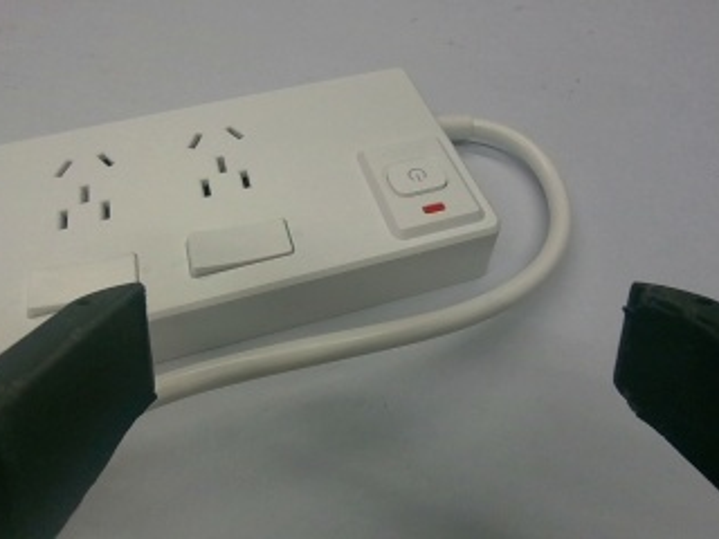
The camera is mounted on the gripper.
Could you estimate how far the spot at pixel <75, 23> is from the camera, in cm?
25.2 cm.
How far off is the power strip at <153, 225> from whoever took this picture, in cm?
14.5 cm.
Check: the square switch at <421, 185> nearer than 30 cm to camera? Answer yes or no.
Yes.
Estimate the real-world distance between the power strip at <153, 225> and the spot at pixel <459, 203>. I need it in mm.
93 mm.
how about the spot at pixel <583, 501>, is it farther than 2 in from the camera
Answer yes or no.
Yes.
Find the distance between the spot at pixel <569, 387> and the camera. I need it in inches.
5.7 in.
